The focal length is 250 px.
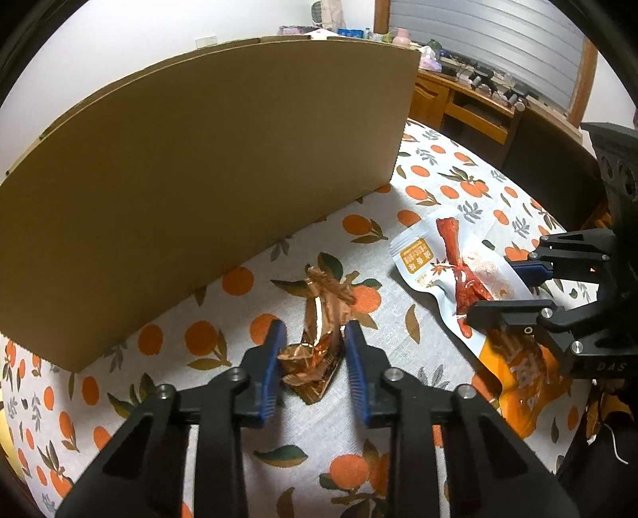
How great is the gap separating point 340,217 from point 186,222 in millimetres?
111

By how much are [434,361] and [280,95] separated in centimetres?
15.2

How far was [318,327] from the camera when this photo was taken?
111 mm

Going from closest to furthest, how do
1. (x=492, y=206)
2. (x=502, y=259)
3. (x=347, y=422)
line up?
(x=347, y=422) < (x=502, y=259) < (x=492, y=206)

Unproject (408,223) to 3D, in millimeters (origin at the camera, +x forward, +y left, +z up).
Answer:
(178, -70, 32)

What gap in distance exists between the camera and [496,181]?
0.755 ft

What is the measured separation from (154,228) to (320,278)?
0.09m

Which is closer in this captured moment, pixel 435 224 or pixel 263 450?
pixel 263 450

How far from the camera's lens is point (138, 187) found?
72 millimetres

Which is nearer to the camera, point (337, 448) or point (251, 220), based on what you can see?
point (337, 448)

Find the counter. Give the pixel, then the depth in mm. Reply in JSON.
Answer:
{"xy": [399, 327], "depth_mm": 131}

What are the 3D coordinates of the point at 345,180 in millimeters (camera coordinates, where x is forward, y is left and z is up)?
(161, -19, 58)

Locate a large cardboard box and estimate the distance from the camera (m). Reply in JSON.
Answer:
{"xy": [191, 187], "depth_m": 0.091}

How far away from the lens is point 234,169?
3.91 inches

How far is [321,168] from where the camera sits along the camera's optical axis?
0.14 metres

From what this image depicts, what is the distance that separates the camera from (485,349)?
0.12 m

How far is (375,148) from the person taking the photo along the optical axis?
6.10 inches

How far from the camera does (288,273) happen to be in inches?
5.92

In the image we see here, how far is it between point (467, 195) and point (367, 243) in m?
0.14

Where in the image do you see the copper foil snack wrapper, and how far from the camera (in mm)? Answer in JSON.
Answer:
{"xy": [319, 339], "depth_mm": 109}
